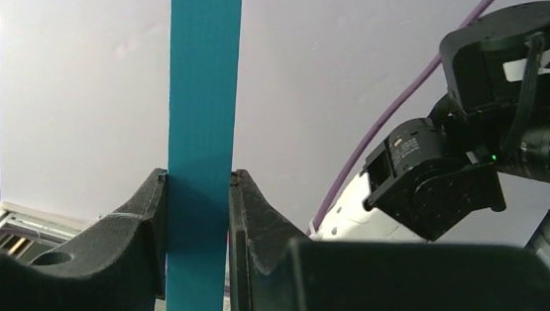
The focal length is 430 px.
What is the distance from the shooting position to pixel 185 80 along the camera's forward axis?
12.1 cm

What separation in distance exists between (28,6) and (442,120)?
2.204 feet

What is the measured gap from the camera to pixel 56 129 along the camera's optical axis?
30.29 inches

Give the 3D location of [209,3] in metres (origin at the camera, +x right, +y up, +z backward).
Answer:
(-0.018, 0.042, -0.115)

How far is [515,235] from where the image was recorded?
739 mm

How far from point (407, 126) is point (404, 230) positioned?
0.082m

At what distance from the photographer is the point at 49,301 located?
0.046 metres

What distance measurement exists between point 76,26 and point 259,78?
32.1 centimetres

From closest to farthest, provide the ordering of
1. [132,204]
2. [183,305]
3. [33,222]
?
[132,204]
[183,305]
[33,222]

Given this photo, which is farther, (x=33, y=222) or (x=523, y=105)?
(x=33, y=222)

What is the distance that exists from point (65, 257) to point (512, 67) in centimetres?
28.3

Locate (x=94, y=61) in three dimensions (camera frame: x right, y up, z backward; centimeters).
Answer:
(-30.9, 16.0, -69.6)

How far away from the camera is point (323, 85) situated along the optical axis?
65.2 centimetres

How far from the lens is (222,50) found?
119mm

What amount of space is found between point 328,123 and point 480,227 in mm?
301

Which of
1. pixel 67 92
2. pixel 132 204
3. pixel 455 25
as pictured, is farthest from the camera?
pixel 67 92

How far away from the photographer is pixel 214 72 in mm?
121

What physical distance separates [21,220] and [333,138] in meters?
0.686

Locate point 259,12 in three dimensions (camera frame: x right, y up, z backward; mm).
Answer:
(-24, 207, -612)

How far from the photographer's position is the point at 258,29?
0.622 m

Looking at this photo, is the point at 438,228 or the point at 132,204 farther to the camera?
the point at 438,228

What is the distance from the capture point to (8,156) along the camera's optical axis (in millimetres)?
816

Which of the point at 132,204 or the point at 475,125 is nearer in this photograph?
the point at 132,204
